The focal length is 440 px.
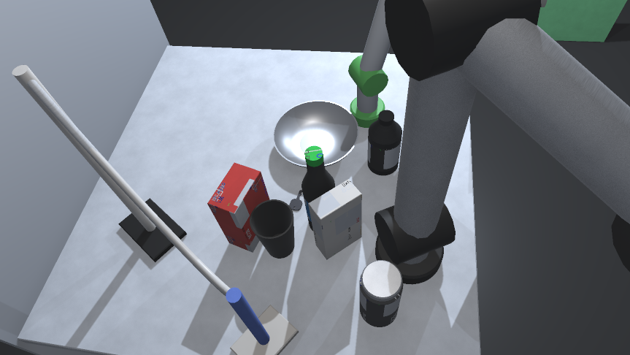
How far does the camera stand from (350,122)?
100.3 centimetres

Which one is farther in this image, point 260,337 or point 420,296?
point 420,296

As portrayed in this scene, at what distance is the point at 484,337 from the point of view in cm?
154.8

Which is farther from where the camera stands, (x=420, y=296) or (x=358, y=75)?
(x=358, y=75)

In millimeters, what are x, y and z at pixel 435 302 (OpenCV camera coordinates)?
(216, 223, 791)

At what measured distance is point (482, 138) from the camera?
203.3 centimetres

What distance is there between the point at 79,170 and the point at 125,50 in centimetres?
32.3

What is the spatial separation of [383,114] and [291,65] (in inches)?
16.54

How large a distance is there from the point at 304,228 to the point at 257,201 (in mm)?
129

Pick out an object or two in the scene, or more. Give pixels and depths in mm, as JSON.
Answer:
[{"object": "box", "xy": [336, 218], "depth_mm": 751}, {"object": "jar", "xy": [379, 293], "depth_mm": 657}, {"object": "cup", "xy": [273, 225], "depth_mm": 864}, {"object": "bottle", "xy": [384, 144], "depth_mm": 863}]

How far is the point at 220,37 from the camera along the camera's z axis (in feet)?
8.562

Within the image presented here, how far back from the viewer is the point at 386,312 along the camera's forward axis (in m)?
0.700

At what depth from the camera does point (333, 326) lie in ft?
2.561

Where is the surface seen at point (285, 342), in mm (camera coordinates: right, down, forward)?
(-51, 284, 757)

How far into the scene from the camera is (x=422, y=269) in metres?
0.790

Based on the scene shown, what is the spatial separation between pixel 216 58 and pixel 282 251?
0.643m

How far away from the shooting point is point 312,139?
101.8 centimetres

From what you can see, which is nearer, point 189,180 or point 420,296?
point 420,296
